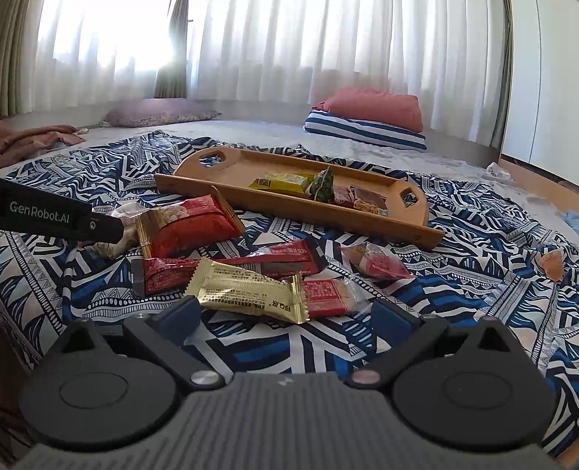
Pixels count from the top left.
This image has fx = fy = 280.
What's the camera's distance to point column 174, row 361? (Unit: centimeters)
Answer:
6.1 cm.
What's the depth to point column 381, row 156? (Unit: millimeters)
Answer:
940 mm.
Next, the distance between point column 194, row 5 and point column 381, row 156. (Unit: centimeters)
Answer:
181.2 cm.
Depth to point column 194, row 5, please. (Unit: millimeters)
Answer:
1418 mm.
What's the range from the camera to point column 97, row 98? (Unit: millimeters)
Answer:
1138 mm.
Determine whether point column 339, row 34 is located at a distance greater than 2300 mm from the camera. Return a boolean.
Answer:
False
